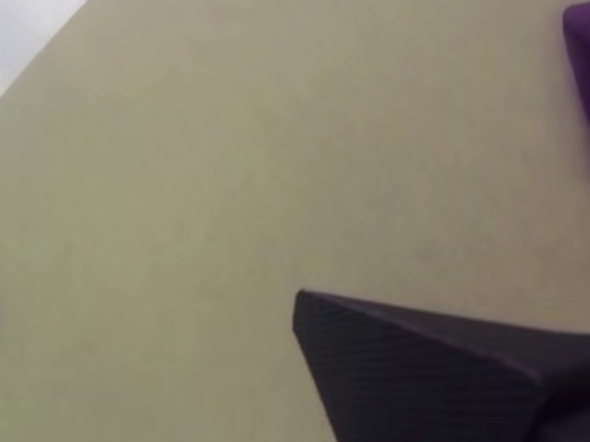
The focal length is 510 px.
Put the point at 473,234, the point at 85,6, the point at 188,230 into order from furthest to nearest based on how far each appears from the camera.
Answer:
the point at 85,6 → the point at 188,230 → the point at 473,234

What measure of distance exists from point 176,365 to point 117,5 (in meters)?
0.303

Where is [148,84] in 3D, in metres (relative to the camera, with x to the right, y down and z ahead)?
(-0.107, -0.102, 0.355)

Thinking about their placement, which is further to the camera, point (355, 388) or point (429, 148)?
point (429, 148)

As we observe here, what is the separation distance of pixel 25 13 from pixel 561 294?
22.97 inches

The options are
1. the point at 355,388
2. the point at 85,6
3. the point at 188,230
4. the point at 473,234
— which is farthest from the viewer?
the point at 85,6

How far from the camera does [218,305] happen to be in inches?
11.65

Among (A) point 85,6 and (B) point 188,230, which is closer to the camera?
(B) point 188,230

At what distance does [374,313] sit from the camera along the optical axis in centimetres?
8.6

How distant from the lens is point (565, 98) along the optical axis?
263 millimetres

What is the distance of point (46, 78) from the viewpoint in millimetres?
395

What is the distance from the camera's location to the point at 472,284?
0.847 ft

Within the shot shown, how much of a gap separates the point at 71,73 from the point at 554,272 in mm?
389

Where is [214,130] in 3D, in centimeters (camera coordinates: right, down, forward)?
(-5.2, -5.9, 32.7)

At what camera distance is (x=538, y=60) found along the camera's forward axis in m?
0.273

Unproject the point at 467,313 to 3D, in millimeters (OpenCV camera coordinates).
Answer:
(94, 49, 255)

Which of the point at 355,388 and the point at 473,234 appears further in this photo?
the point at 473,234

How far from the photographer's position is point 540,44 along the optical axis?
274 millimetres

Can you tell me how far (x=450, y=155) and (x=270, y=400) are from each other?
6.59 inches

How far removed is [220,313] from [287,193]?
0.267 ft

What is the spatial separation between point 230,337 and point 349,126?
0.465ft

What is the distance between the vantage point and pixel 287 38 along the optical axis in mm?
328

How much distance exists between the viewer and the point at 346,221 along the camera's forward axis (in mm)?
287
